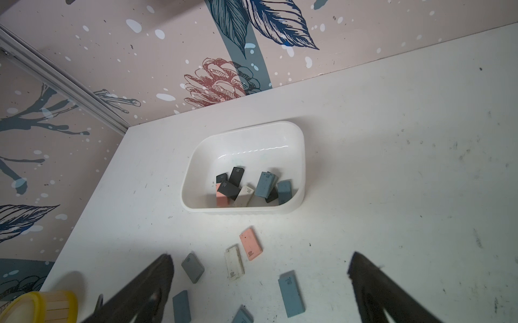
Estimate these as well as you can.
Q1. Robot, how far forward along the gripper's pointing direction is the pink eraser at (251, 243) from your fingertips? A rough figure will do.
A1. Approximately 16 cm.

Q2. Would the hand remain short of the grey eraser at (192, 267) following a 30 cm forward move along its axis? Reply YES or NO.
A2. NO.

Q3. How far ahead, along the approach direction, is the white eraser at (234, 262) from the gripper fingers? A rough figure will do.
A3. Approximately 14 cm.

Q4. Move the end effector until it points at the grey eraser at (192, 267) — how far in each direction, sideways and vertical? A rough figure will do.
A4. Left by 13 cm, down by 23 cm.

Q5. Looking at the image, how far left or right of the fingertips is the white eraser at (234, 262)? A rough figure will do.
A5. Left by 5 cm.

